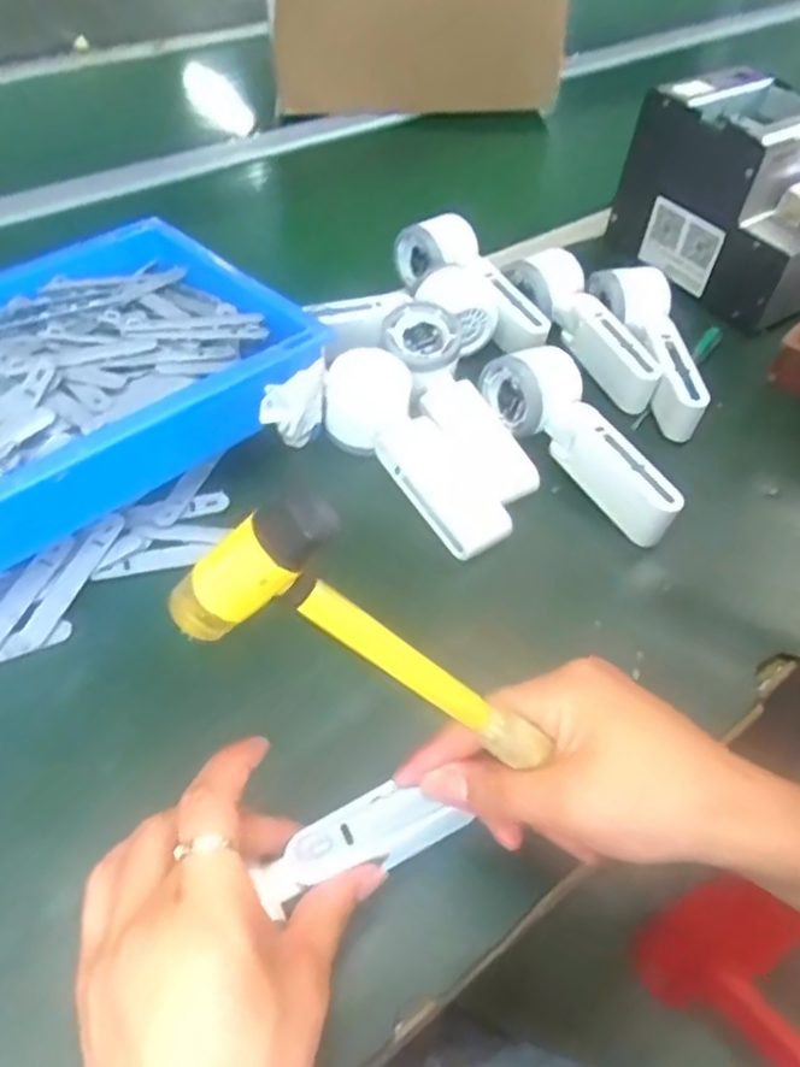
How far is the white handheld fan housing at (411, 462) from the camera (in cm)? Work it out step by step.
Endpoints: (335, 358), (481, 552)
Real span ≈ 16.3 cm
Apparent span = √((481 − 335)² + (552 − 358)²) = 243 px
Focal length ≈ 780 px
Depth = focal length × real span ÷ apparent span = 780 × 16.3 ÷ 243 = 52.3 cm
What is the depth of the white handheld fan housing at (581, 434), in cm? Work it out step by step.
Endpoints: (502, 355), (655, 545)
Real span ≈ 16.7 cm
Apparent span = √((655 − 502)² + (545 − 355)²) = 244 px
Depth = focal length × real span ÷ apparent span = 780 × 16.7 ÷ 244 = 53.4 cm
